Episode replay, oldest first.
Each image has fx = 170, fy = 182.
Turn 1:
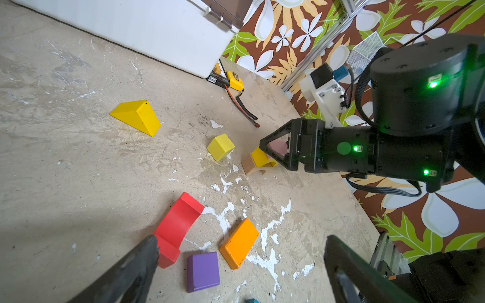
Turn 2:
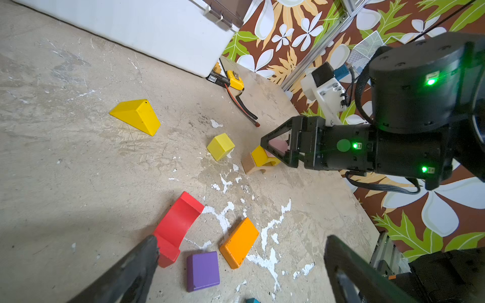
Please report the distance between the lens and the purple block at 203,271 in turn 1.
about 17.6 cm
